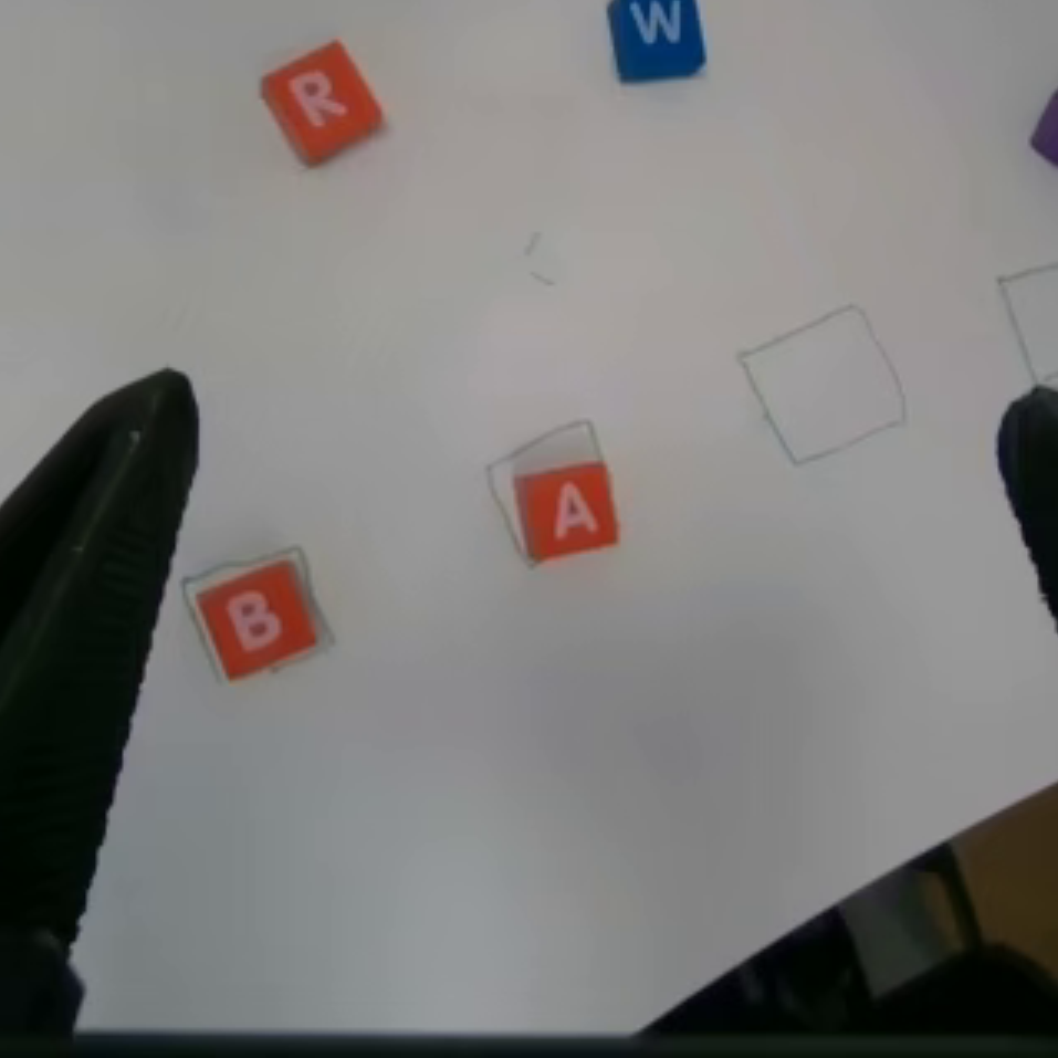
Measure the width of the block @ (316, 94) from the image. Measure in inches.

About 1.2 inches.

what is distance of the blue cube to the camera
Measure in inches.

About 15.2 inches.

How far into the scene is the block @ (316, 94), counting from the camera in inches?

About 13.9 inches.

